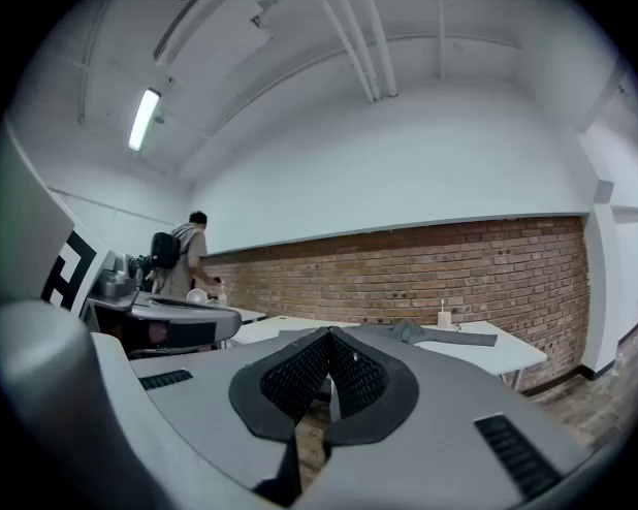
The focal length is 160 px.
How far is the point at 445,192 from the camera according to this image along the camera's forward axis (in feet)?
2.553

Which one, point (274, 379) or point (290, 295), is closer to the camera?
point (274, 379)

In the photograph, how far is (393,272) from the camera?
1010 millimetres

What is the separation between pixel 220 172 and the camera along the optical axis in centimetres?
219.8

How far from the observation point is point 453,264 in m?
0.823

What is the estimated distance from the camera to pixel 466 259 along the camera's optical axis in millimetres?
784

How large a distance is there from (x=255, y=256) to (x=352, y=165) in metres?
1.328

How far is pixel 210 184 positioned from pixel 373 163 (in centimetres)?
274.7

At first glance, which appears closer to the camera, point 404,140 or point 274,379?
point 274,379

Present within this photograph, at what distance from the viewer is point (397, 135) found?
0.958 m

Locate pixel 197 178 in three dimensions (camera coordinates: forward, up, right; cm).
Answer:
(274.6, 166.7, -267.5)

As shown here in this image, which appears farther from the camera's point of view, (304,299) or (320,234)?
(304,299)

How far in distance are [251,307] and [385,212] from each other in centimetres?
159.7

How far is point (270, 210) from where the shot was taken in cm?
144.7

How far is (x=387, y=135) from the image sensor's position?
3.271ft

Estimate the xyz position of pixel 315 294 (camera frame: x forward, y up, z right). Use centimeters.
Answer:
(126.6, -33.0, -3.1)

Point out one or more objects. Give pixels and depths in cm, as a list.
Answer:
- garment [429,333]: 71.2 cm

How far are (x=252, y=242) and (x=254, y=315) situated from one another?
726 millimetres
